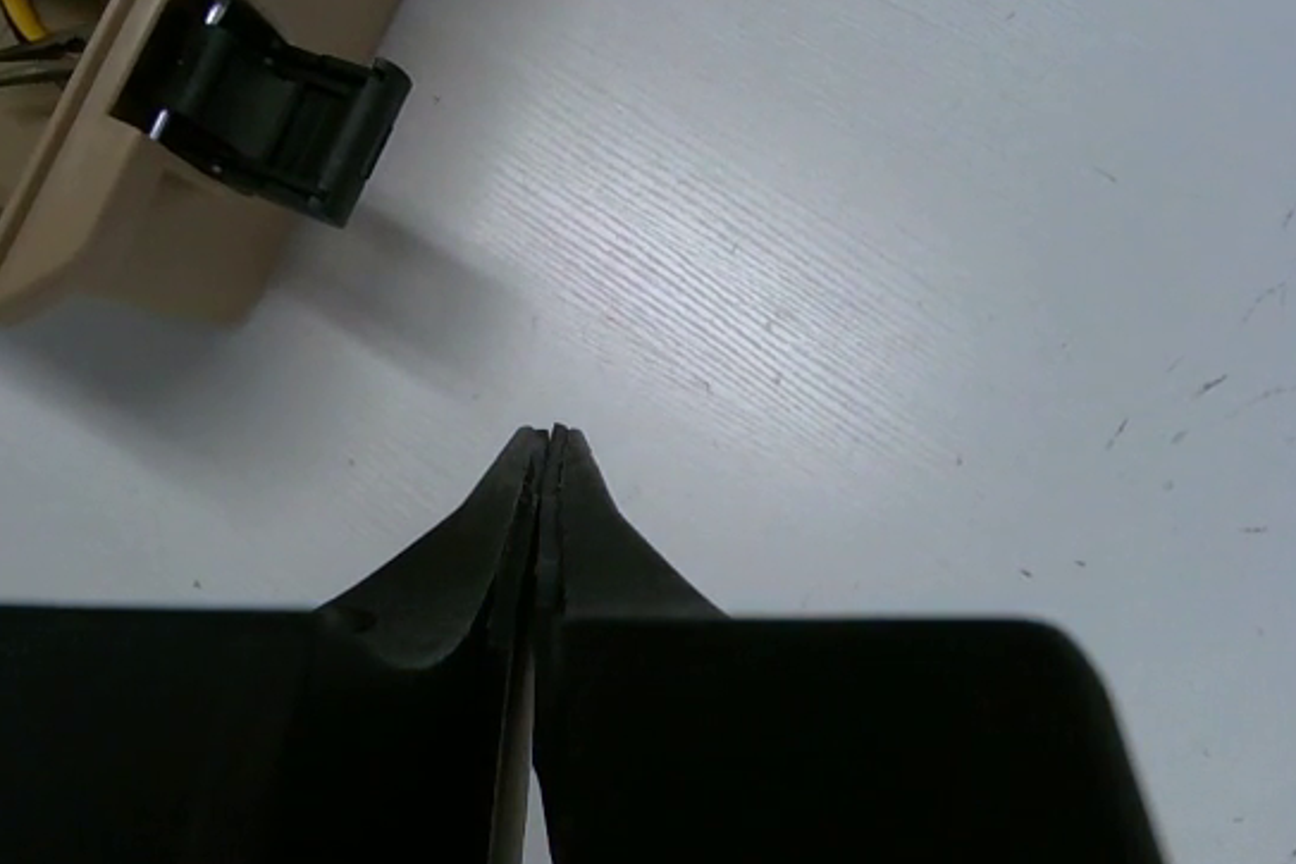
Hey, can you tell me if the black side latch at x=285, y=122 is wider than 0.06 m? no
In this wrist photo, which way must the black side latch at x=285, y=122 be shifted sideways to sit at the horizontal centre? right
